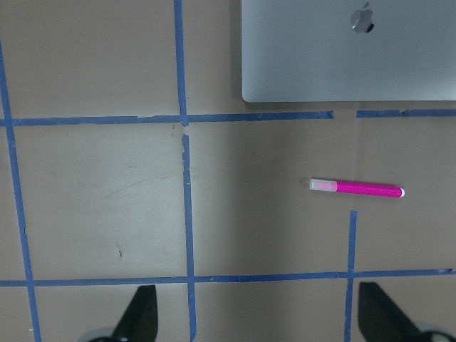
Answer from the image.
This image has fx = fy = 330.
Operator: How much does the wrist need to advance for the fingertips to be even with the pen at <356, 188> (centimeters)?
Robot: 30.3
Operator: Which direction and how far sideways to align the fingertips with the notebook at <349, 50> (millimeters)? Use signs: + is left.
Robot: -143
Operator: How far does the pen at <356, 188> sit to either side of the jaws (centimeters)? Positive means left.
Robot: -16.5
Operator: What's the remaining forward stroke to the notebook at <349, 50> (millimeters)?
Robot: 289
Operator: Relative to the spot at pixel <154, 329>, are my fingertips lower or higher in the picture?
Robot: higher
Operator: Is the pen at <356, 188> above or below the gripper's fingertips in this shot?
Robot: above
